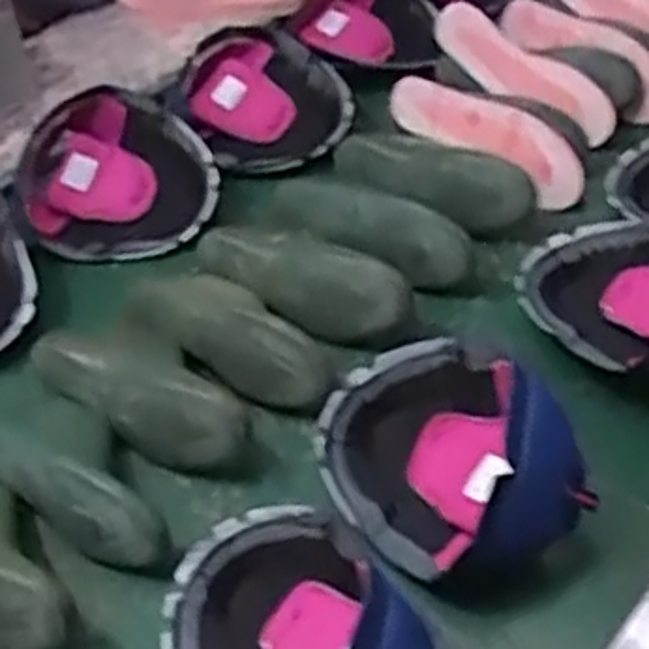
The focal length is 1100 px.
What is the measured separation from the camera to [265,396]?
2.883ft

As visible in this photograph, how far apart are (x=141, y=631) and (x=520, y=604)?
0.269 m

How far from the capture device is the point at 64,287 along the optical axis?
1.012m

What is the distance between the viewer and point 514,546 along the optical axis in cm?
72.4

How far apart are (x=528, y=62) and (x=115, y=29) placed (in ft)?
1.657

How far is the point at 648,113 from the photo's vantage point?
1114mm

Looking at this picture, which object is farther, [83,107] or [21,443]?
[83,107]

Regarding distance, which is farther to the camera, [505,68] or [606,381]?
[505,68]

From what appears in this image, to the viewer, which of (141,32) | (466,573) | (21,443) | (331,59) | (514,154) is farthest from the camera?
(141,32)

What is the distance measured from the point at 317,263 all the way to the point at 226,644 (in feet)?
1.124

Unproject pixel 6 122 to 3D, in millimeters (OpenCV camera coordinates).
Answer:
(-334, -213, 1173)

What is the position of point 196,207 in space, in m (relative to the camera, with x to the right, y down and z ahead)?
(-0.126, -0.115, 1.082)

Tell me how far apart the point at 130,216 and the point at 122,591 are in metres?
0.433

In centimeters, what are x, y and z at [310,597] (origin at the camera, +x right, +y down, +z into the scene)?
(-0.9, 17.8, 71.9)

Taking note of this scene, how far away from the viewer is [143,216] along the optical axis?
109.2 centimetres

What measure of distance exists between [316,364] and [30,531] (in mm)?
245

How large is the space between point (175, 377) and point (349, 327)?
0.165 m

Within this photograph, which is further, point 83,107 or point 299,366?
point 83,107

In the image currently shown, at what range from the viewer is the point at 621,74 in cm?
114.2

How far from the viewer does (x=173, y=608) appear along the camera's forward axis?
75.6 cm

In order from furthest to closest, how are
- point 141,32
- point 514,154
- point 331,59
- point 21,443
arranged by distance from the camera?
point 141,32, point 331,59, point 514,154, point 21,443

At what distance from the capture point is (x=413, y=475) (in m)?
0.823

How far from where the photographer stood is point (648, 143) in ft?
3.468
